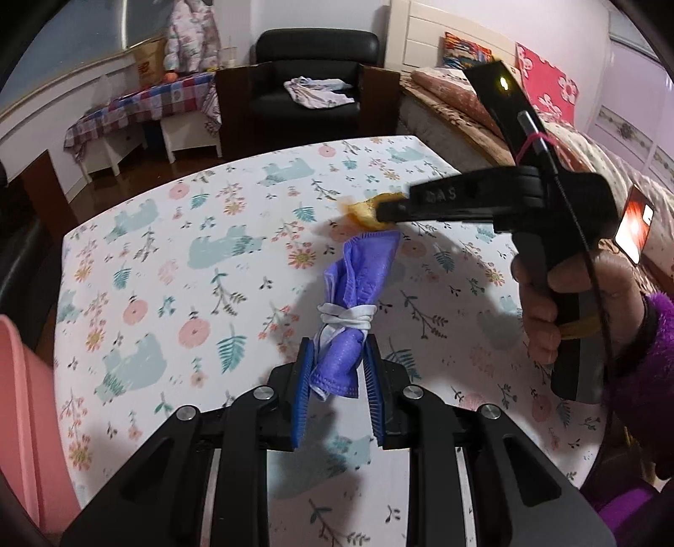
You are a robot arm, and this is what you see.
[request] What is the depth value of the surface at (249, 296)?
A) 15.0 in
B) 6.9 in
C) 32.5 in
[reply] B)
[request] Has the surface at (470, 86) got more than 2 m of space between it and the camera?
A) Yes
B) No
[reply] B)
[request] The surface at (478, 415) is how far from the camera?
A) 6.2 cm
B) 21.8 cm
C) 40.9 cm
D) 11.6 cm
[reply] A)
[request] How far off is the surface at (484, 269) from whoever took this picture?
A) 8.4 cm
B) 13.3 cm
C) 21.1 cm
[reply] C)
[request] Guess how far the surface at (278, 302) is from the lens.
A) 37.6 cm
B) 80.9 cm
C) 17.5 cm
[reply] C)
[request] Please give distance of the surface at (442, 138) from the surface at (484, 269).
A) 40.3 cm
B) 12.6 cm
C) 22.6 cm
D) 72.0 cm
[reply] D)
